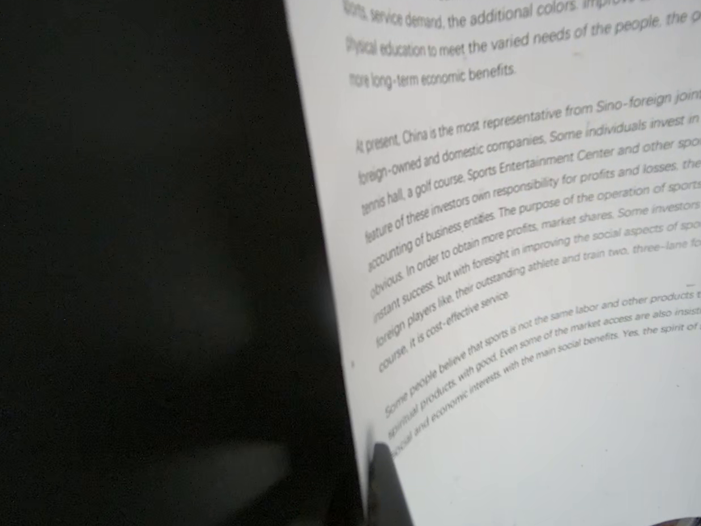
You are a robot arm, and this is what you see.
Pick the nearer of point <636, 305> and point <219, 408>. point <219, 408>
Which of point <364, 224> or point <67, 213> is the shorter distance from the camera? point <67, 213>
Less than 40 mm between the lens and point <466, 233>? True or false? false
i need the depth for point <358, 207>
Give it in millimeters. roughly 86 mm
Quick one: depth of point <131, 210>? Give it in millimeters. roughly 70 mm
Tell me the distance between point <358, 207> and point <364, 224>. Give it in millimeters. roughly 4 mm
